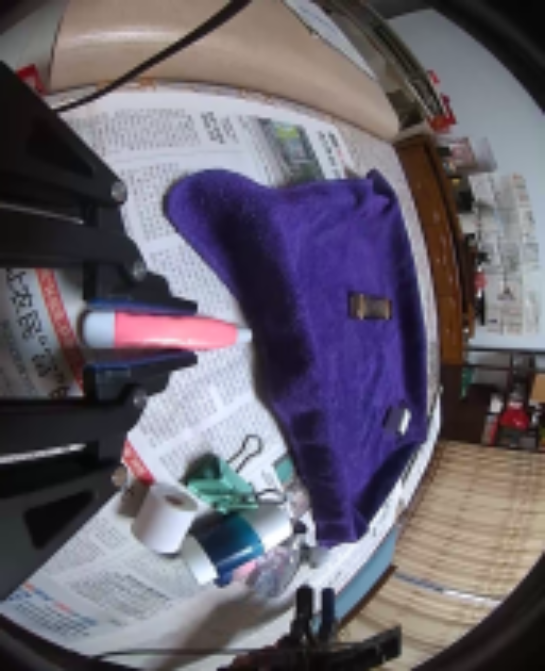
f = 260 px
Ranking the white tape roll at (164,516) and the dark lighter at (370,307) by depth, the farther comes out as the dark lighter.
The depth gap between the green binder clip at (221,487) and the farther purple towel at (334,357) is 0.077 m.
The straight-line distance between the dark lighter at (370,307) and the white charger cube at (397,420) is 0.150 m.
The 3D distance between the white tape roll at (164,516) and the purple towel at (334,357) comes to 0.165 m.
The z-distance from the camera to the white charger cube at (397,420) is 0.260 m.
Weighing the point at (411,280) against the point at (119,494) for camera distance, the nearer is the point at (119,494).
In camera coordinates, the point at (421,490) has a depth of 1.803 m.
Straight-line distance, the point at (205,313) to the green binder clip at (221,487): 0.096 m.
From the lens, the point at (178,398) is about 0.127 m away.
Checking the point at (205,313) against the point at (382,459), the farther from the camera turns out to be the point at (382,459).
